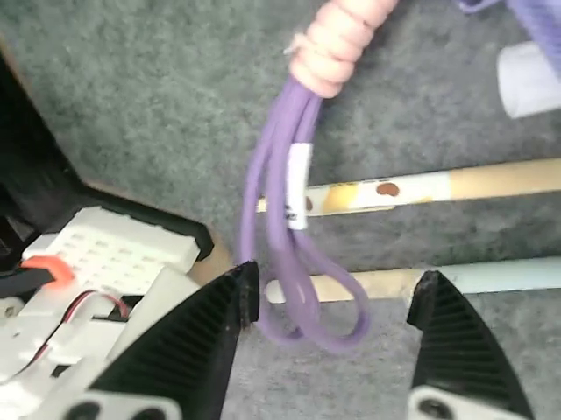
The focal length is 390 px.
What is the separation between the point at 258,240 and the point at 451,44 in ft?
0.353

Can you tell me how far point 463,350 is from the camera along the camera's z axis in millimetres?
90

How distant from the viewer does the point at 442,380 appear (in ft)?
0.269

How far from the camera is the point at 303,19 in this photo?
123 millimetres

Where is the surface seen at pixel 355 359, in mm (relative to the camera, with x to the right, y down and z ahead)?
(35, 79, 209)

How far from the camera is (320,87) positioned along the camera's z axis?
4.52 inches

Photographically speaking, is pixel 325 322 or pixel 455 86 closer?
pixel 455 86

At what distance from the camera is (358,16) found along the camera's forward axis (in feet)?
0.338

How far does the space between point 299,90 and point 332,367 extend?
159mm

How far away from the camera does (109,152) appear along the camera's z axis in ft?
0.539

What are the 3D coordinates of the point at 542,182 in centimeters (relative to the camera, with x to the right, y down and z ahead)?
(8.3, -0.9, 13.0)

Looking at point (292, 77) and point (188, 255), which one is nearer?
point (292, 77)

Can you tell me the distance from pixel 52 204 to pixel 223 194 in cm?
8.5

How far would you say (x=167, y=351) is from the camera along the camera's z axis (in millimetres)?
90

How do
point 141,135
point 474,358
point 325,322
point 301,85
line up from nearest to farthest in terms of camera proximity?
1. point 474,358
2. point 301,85
3. point 141,135
4. point 325,322

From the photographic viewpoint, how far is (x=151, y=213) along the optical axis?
178mm

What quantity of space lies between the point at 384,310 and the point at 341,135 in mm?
90

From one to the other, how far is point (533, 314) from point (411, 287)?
0.180ft

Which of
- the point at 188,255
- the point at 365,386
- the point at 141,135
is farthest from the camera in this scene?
the point at 365,386

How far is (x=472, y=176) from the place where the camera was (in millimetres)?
134

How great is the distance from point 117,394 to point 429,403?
0.059m

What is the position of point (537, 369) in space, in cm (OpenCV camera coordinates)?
(11.8, 7.6, 18.8)

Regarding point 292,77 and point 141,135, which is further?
point 141,135
